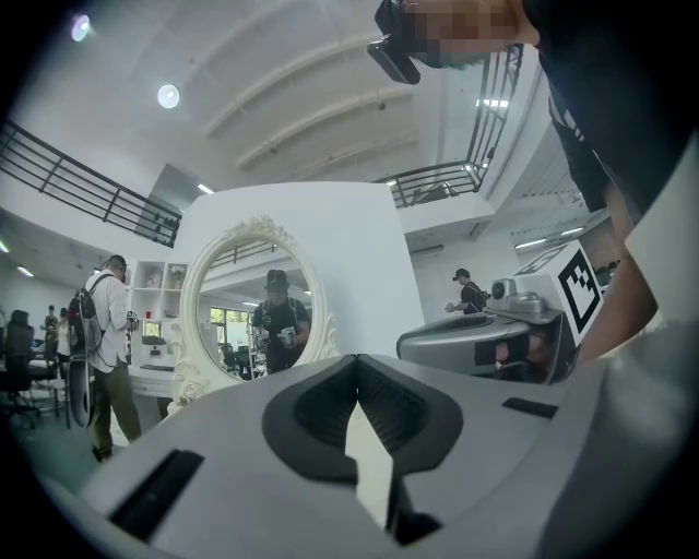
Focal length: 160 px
Query: From this vantage point, how far off is the spot at 322,199? Roughly is fine. Write numbers in words.
Result: one hundred eleven centimetres
Query: From this vantage point, how far off is the spot at 367,218? Roughly is fine. Write numbers in words.
Result: one hundred two centimetres
Query: From this vantage point, how far off is the spot at 311,209? Roughly is fine. Write numbers in words.
Result: one hundred fourteen centimetres
Query: From this vantage point, how far off is the spot at 304,235? Roughly is fine. Write numbers in words.
Result: one hundred twelve centimetres
Query: From this vantage point, how far off is the spot at 310,195? Roughly is fine. Write numbers in words.
Result: one hundred seventeen centimetres
Query: From this vantage point, how far off is the spot at 345,187? Roughly is fine. Write numbers in words.
Result: one hundred eleven centimetres
Query: Can you estimate how far the spot at 367,218 is from the spot at 304,235? Roughly is fine. Write numbers in words.
Result: forty-five centimetres
Query: camera to the spot at 310,266 distance pls
Roughly is fine. Write numbers in words.
Result: seventy-two centimetres
